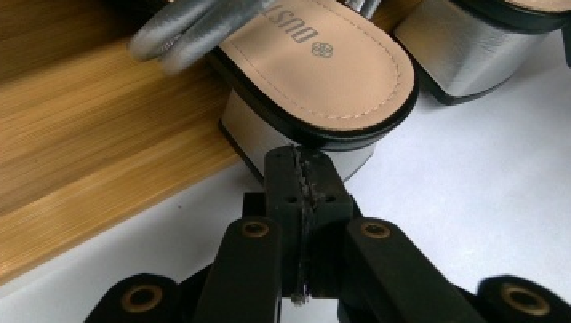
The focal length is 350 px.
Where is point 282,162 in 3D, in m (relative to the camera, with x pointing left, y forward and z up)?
(0.001, 0.093, 0.000)

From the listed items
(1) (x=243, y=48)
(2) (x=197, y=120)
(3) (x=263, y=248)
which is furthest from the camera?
(2) (x=197, y=120)

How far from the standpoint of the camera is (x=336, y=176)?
0.287 feet

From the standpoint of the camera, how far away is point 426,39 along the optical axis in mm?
166

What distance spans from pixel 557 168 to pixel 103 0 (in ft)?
0.81

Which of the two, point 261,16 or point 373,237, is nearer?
point 373,237

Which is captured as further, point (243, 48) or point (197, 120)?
point (197, 120)

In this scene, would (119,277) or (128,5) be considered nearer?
(119,277)

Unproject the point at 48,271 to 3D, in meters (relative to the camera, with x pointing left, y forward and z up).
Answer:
(0.087, 0.122, -0.040)

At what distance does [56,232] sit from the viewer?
119mm

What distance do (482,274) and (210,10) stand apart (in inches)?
5.94

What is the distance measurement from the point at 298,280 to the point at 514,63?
0.15 metres

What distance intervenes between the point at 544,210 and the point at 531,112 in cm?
5.7

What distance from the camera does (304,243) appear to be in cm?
8.1

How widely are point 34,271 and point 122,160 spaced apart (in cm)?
5.0

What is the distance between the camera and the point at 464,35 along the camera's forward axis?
5.96 inches

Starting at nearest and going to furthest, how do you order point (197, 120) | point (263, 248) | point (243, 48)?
point (263, 248), point (243, 48), point (197, 120)

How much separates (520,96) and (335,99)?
15.5cm

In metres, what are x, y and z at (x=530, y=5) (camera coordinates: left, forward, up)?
(-0.090, 0.132, 0.058)

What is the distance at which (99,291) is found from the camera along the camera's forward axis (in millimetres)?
122

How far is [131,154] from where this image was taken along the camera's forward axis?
0.14 metres

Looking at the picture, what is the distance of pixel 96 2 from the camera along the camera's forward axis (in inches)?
6.68

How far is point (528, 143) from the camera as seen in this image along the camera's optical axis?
186 mm
